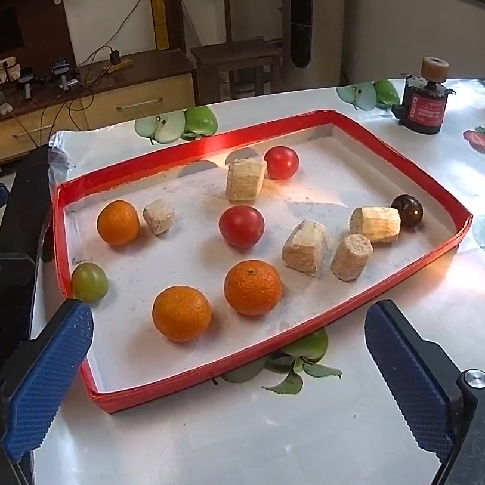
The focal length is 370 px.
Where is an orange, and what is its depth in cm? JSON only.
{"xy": [252, 284], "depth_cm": 21.5}
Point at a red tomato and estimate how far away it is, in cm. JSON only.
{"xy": [241, 222], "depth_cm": 26.4}
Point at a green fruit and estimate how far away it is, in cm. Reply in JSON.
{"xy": [89, 281], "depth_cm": 23.4}
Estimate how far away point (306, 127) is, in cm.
38.5
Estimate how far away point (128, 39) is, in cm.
196.0
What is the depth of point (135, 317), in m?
0.232
